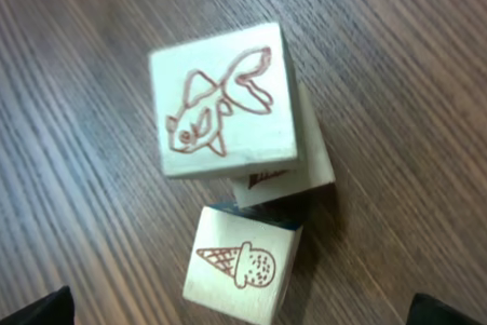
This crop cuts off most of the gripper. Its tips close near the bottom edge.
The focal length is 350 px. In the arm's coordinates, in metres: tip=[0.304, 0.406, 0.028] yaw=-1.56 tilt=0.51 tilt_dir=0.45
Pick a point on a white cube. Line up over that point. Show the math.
White cube: pixel (245, 247)
Spot straight below the gripper: (247, 300)
Gap right in the picture ≈ -0.001 m
Gap up in the picture ≈ 0.015 m
Picture right, in the arm's axes = (cos(yaw), sin(yaw)) = (cos(-1.56), sin(-1.56)) = (0.011, -1.000)
Picture up, in the arm's axes = (-sin(yaw), cos(yaw)) = (1.000, 0.011)
Move = gap right × picture right + gap up × picture up = -0.001 × (0.011, -1.000) + 0.015 × (1.000, 0.011) = (0.015, 0.001) m
Target = tip + move = (0.304, 0.406) + (0.015, 0.001) = (0.319, 0.407) m
Length of the move = √(0.015² + 0.001²) = 0.015 m
Already lined up (within 0.02 m)? 0.015 < 0.02, so yes
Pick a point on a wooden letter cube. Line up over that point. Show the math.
Wooden letter cube: pixel (264, 187)
Spot straight below the gripper: (247, 300)
Gap right in the picture ≈ 0.005 m
Gap up in the picture ≈ 0.033 m
Picture right, in the arm's axes = (cos(yaw), sin(yaw)) = (cos(-1.56), sin(-1.56)) = (0.011, -1.000)
Picture up, in the arm's axes = (-sin(yaw), cos(yaw)) = (1.000, 0.011)
Move = gap right × picture right + gap up × picture up = 0.005 × (0.011, -1.000) + 0.033 × (1.000, 0.011) = (0.033, -0.005) m
Target = tip + move = (0.304, 0.406) + (0.033, -0.005) = (0.337, 0.401) m
Length of the move = √(0.033² + (-0.005)²) = 0.033 m
Already lined up (within 0.02 m)? 0.033 ≥ 0.02, so no
